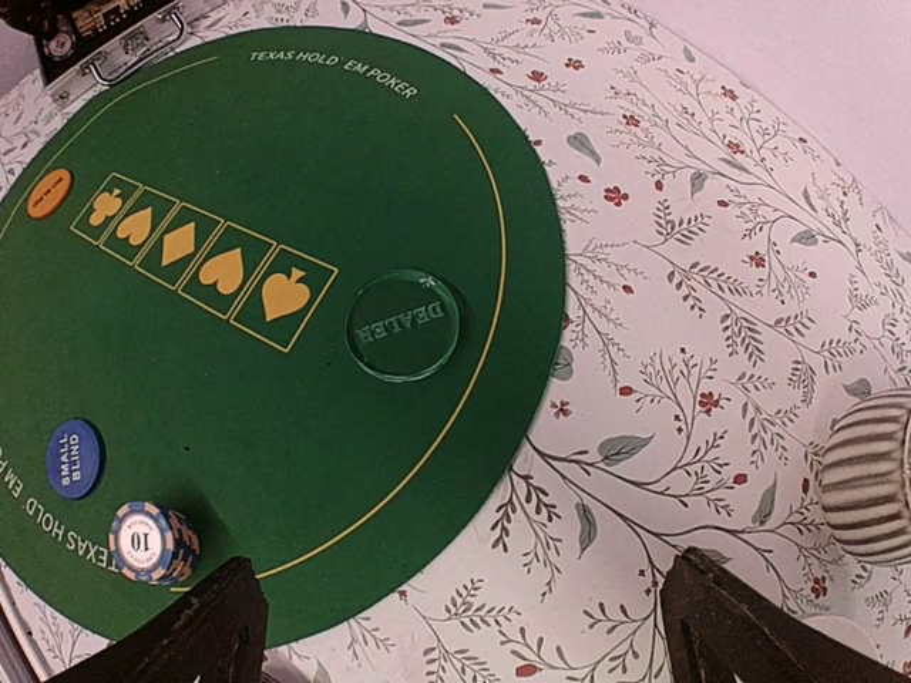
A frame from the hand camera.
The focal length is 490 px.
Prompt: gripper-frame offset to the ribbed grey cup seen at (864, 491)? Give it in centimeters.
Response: It's 20.3 centimeters to the right, 5.7 centimeters down and 6.3 centimeters forward.

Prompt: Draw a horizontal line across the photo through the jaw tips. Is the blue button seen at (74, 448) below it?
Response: No.

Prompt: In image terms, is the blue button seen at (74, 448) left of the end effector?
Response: Yes.

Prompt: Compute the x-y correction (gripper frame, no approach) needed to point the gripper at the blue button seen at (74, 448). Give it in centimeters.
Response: The in-plane displacement from the gripper axis to the blue button seen at (74, 448) amounts to 22.6 centimeters to the left and 6.4 centimeters down.

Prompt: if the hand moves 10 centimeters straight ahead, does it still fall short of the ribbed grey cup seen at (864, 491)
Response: No.

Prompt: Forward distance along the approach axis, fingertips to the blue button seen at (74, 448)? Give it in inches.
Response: Something like 4.3 inches.

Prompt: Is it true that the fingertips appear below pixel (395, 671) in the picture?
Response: No.

